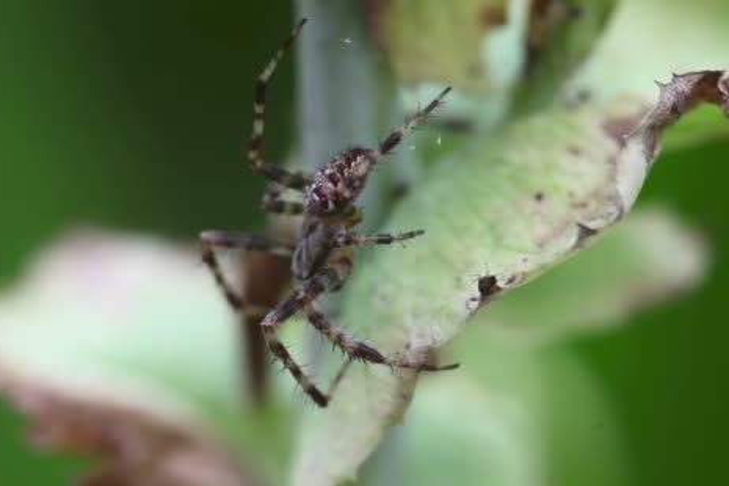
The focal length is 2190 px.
1. How long is the spider please? Give it in cm. A rough figure will do. Spell it out.
Two centimetres.
2. Is the spider small enough across to fit a 3 centimetres opening?
Yes.
